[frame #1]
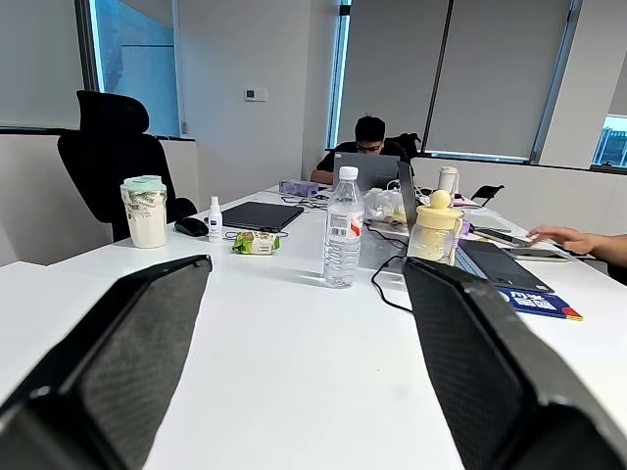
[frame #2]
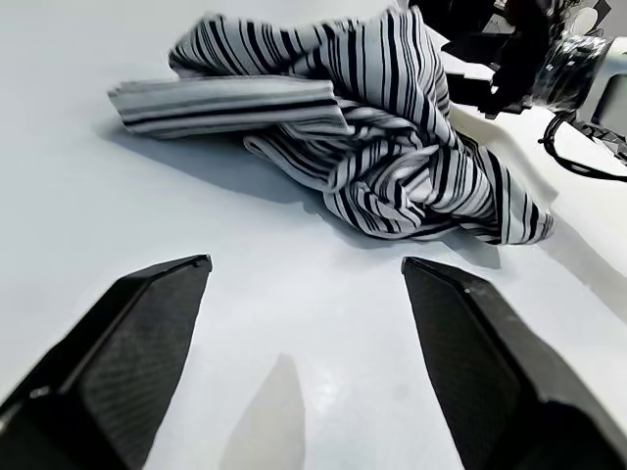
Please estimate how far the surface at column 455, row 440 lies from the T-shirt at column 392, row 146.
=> 161 mm
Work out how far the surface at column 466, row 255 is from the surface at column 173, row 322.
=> 218 mm
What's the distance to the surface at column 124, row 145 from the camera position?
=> 189 mm
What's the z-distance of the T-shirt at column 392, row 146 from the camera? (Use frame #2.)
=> 186 mm
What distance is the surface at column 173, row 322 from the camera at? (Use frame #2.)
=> 78 mm
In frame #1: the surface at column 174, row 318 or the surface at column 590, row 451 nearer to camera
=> the surface at column 590, row 451
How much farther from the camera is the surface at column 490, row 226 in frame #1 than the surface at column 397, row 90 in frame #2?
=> 866 mm
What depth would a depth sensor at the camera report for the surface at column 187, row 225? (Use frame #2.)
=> 170 mm
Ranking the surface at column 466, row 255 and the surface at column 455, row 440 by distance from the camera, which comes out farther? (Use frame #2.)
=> the surface at column 466, row 255
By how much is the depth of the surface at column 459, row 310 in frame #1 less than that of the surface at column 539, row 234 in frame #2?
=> 149 mm
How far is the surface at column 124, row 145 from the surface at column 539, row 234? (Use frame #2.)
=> 290 mm
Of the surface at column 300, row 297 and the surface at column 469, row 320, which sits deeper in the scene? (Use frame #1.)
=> the surface at column 300, row 297
